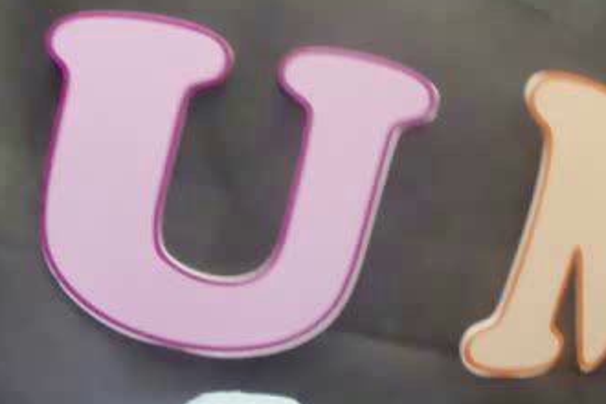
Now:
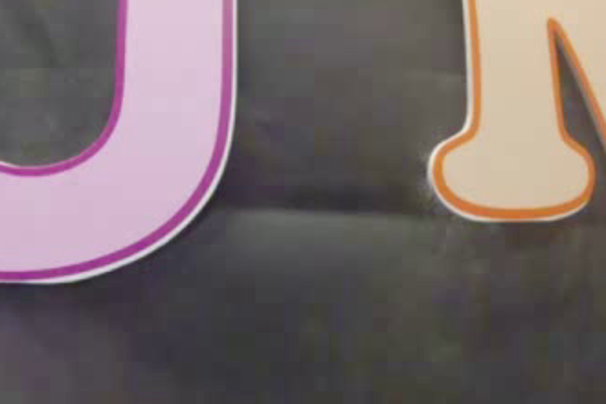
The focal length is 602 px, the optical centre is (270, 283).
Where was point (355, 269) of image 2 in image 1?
[396, 382]
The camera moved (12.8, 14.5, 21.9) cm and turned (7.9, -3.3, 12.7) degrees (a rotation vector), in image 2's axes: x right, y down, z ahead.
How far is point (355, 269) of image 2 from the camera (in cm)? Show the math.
Match in image 1: (396, 382)
Lens distortion: too large to triangulate
Depth: about 27.0 cm
